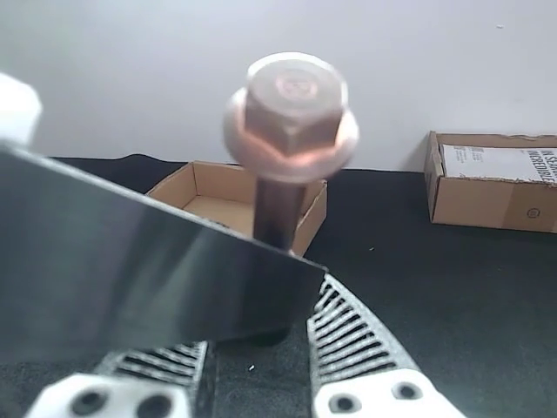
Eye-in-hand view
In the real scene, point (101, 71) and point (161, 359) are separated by 0.497 metres, point to point.
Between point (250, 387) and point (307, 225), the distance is 0.145 metres.
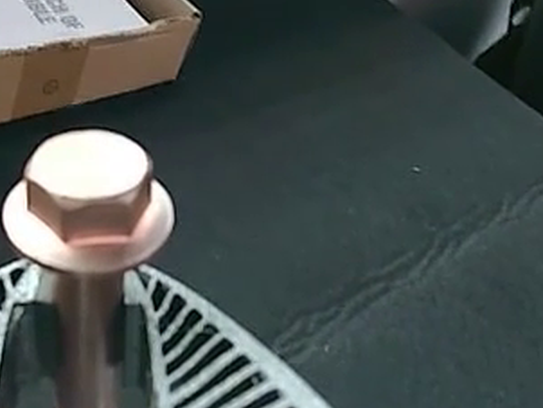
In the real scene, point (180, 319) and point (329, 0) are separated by 0.585 metres, point to point.
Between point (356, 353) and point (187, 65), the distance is 0.216 metres.
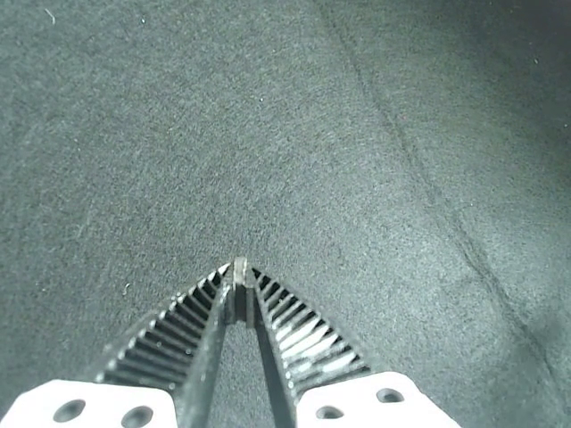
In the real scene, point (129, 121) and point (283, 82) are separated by 0.083 metres, point to point.
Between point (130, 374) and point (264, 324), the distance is 0.033 metres.
